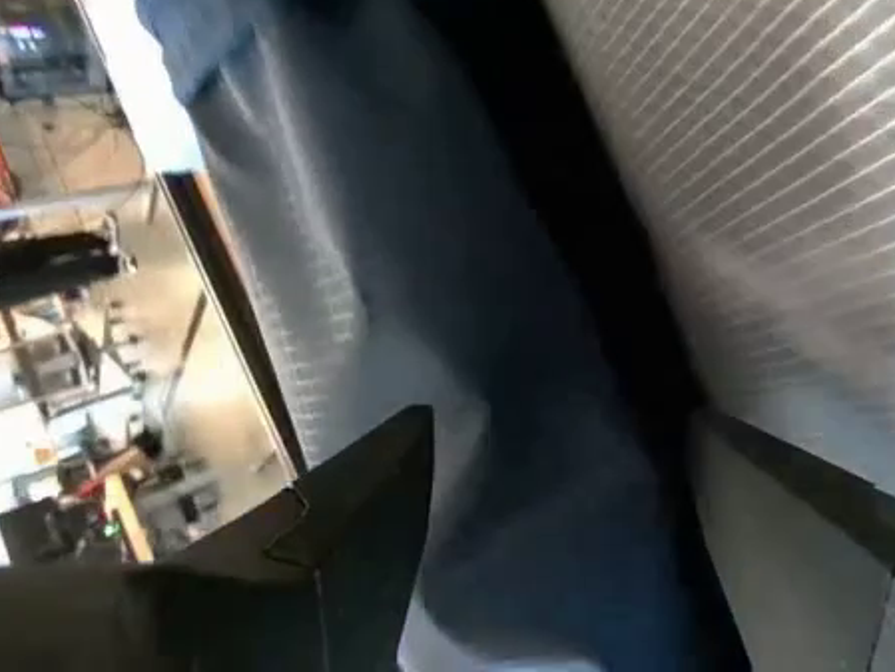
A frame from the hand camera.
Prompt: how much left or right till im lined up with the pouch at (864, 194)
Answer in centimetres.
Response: right: 4.3 centimetres

